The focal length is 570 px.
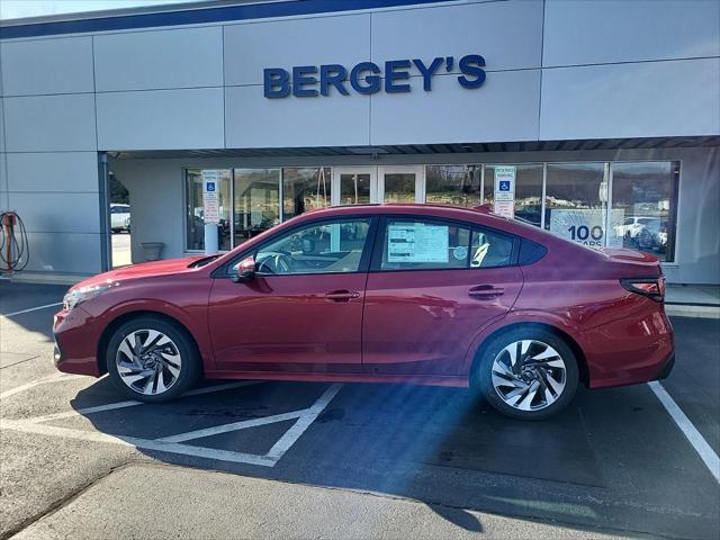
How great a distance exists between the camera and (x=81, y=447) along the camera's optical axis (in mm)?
3910

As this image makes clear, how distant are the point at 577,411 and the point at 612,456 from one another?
80cm

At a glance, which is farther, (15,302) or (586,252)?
(15,302)

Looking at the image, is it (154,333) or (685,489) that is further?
(154,333)

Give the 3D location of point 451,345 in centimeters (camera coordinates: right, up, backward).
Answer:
(68, -57, -423)

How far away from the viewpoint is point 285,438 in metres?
4.06

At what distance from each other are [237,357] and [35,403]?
1.83 m

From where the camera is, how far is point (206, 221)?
11.0 metres

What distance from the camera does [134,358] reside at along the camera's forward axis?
15.3 feet

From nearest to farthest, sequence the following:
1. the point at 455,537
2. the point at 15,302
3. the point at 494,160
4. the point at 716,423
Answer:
the point at 455,537 < the point at 716,423 < the point at 15,302 < the point at 494,160

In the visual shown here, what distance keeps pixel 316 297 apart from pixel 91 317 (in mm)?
1891

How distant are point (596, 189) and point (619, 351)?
322 inches

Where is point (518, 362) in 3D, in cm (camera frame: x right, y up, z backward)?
(118, -70, -425)

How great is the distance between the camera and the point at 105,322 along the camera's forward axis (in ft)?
15.2

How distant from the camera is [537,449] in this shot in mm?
3896

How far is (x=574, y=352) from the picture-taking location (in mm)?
4297

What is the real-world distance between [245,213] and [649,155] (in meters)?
8.77

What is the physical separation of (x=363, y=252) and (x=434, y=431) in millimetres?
1446

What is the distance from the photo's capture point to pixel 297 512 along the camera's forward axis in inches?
122

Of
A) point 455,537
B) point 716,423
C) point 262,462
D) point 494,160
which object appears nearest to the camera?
point 455,537

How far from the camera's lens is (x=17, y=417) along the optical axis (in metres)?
4.45

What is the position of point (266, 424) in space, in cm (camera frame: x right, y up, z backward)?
(-71, -117, -430)
